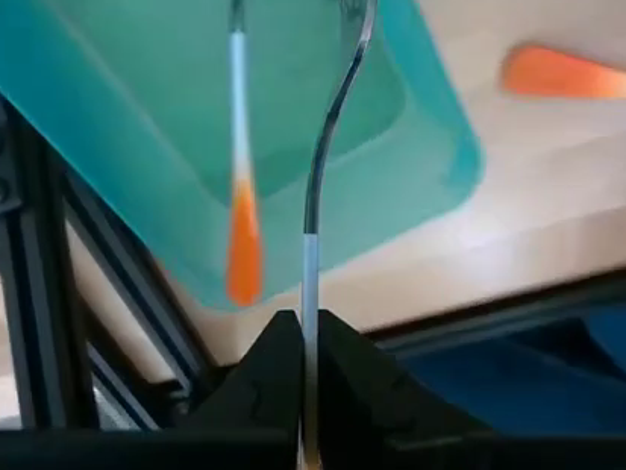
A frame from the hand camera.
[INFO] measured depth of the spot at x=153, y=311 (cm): 28
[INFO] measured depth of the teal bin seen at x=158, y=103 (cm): 22
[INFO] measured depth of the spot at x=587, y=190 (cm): 28
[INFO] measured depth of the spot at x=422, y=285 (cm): 31
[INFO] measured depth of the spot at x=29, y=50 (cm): 17
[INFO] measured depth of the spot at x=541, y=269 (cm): 31
